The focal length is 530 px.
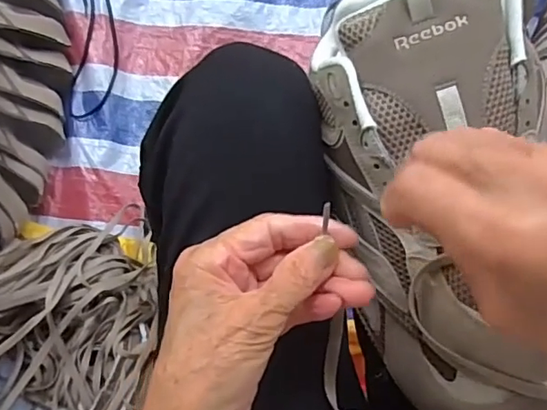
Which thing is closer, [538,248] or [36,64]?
[538,248]

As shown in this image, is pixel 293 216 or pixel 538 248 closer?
pixel 538 248

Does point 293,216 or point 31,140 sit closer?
point 293,216

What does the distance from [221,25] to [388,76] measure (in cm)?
58.5

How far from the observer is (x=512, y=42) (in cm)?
30.8

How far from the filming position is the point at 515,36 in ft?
1.008

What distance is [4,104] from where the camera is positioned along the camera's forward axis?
71.3 cm

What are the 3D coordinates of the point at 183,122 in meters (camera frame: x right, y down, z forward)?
(-0.059, -0.053, 0.340)

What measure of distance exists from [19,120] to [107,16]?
215 mm

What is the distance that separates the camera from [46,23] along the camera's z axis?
0.769 m

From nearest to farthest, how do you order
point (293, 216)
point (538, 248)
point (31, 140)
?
1. point (538, 248)
2. point (293, 216)
3. point (31, 140)

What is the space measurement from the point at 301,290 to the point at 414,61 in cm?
14.2

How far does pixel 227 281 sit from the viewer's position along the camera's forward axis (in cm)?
26.9

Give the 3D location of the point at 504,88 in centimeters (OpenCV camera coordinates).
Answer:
(12.3, -6.2, 30.5)

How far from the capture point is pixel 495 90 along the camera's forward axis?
0.302 metres

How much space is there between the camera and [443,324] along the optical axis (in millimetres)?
309

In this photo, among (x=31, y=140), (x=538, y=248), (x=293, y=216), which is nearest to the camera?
(x=538, y=248)

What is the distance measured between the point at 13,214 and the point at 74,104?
198 millimetres

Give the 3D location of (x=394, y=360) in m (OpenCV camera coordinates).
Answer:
(0.077, 0.102, 0.351)

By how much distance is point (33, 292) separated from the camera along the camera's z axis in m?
0.550

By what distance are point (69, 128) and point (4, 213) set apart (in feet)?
0.565

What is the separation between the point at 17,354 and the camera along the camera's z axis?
0.541 metres
